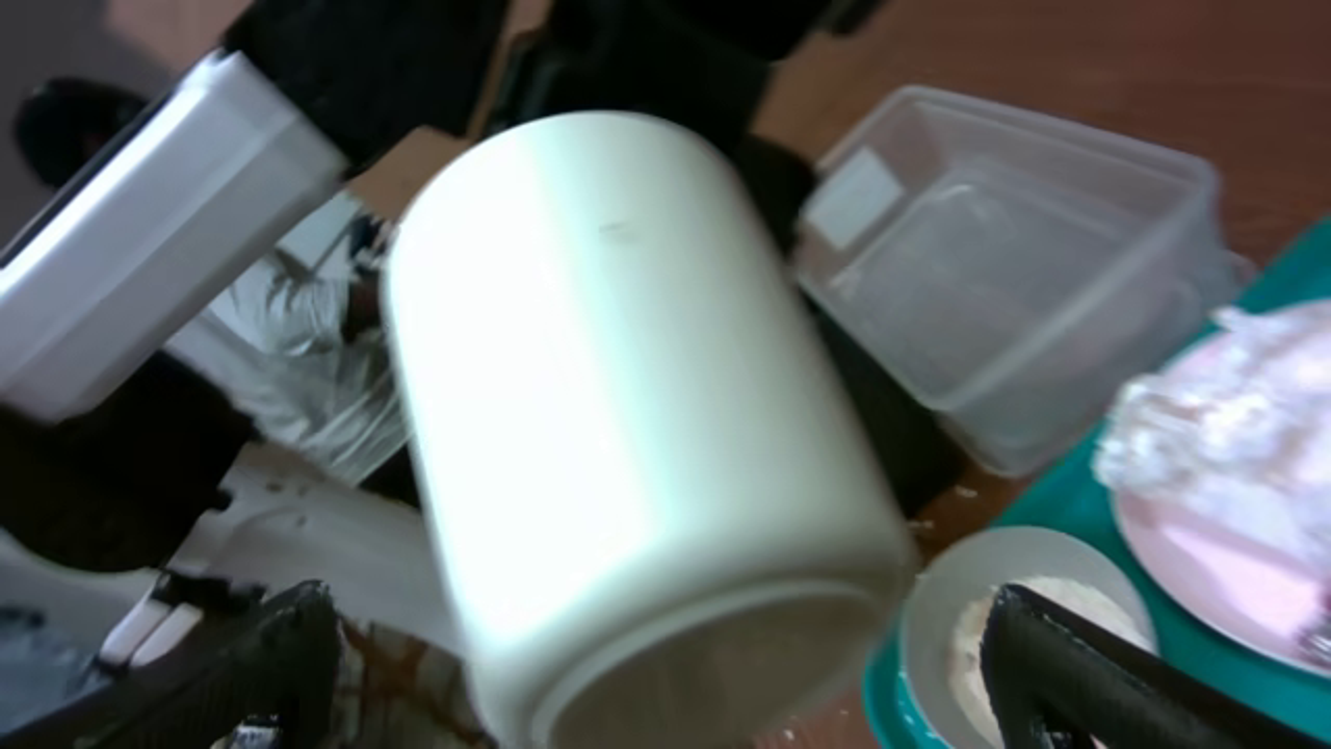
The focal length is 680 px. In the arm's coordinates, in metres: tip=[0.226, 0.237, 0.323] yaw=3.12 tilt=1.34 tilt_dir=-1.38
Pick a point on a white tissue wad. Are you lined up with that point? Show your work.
White tissue wad: pixel (1219, 419)
Spot straight below the gripper: below the picture
Error right in the picture: about 0.111 m
Error up in the picture: about 0.201 m
Picture right, in the arm's axes = (cos(yaw), sin(yaw)) = (cos(3.12), sin(3.12)) = (-1.000, 0.022)
Picture up, in the arm's axes = (-sin(yaw), cos(yaw)) = (-0.022, -1.000)
Move = error right * picture right + error up * picture up = 0.111 * (-1.000, 0.022) + 0.201 * (-0.022, -1.000) = (-0.115, -0.199) m
Target = tip + move = (0.226, 0.237) + (-0.115, -0.199) = (0.111, 0.038) m
Length of the move = sqrt((-0.115)^2 + (-0.199)^2) = 0.230 m
Lined up (within 0.02 m)? 0.230 >= 0.02, so no
